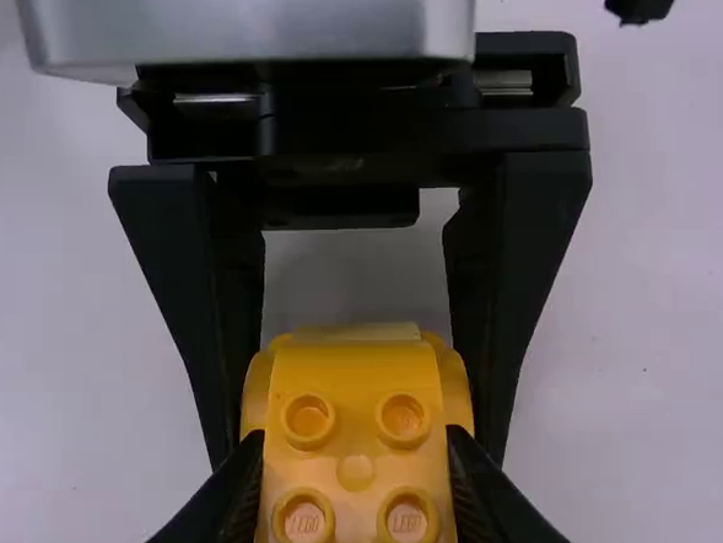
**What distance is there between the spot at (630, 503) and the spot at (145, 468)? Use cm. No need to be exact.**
13 cm

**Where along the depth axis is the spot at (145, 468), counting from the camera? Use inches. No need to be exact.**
5 in

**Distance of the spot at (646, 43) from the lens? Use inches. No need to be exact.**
10 in

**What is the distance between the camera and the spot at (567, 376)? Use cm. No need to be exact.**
14 cm

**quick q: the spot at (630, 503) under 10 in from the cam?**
Yep

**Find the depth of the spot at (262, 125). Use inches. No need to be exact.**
4 in

